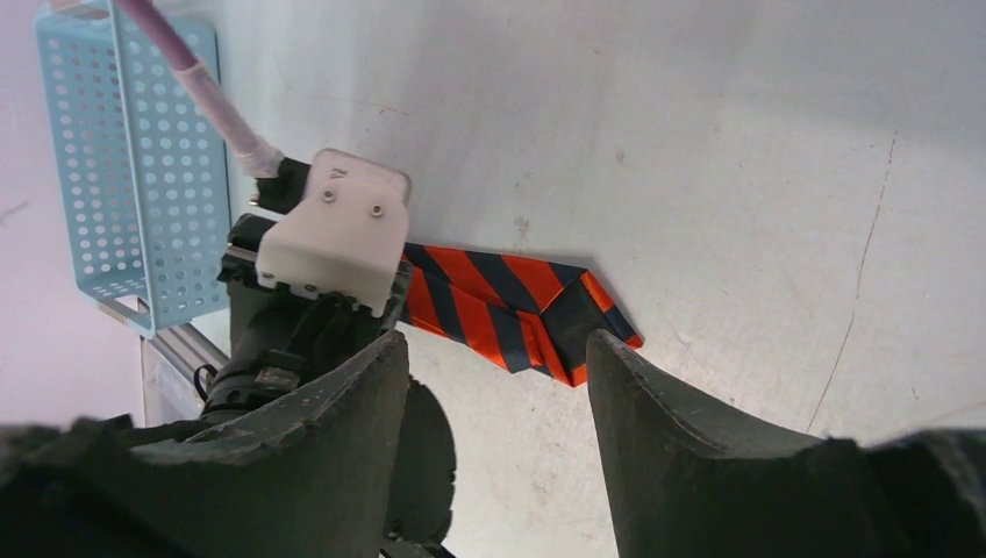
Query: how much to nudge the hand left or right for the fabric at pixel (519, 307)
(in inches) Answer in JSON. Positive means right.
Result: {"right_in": 0.5}
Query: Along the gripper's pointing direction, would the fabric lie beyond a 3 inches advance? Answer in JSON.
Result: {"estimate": true}
